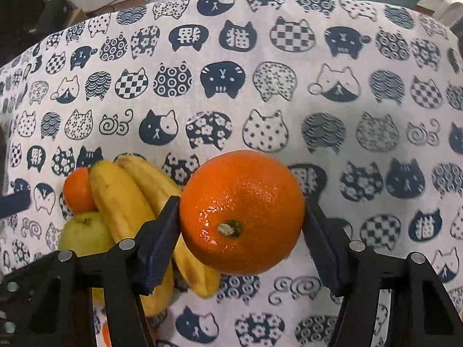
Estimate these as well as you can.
Question: When painting this scene from back to front, would the yellow banana at (x=154, y=184) be painted before the orange at (x=241, y=204)? Return JSON.
Answer: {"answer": "yes"}

Question: Which thirds line would the cat-patterned cloth at (x=354, y=93) have to cross the centre of the frame to reach: left or right? Return JSON.
Answer: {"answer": "left"}

Question: To centre the cat-patterned cloth at (x=354, y=93) in the frame, would a right or left pan of the camera help? Return JSON.
Answer: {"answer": "right"}

Question: If a function returns true when its first argument is farther from the camera, does `check(the yellow banana at (x=154, y=184), the orange at (x=241, y=204))` return true? Return JSON.
Answer: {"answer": "yes"}

Question: To swap the yellow banana at (x=154, y=184) and the orange at (x=241, y=204), which way should someone at the camera slide the orange at (x=241, y=204), left or right? Return JSON.
Answer: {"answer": "left"}

